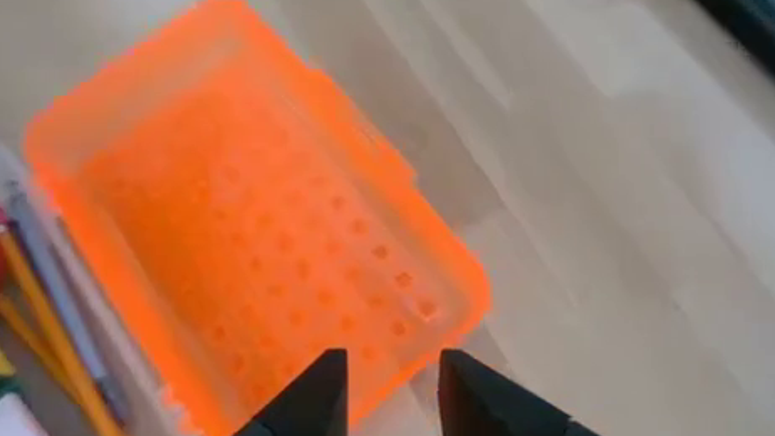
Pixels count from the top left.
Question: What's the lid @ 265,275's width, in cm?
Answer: Approx. 17.0 cm

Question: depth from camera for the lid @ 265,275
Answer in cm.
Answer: Approx. 27.6 cm

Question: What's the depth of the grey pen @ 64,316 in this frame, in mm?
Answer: Approx. 261 mm

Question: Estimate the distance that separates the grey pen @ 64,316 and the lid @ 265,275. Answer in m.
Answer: Approx. 0.099 m

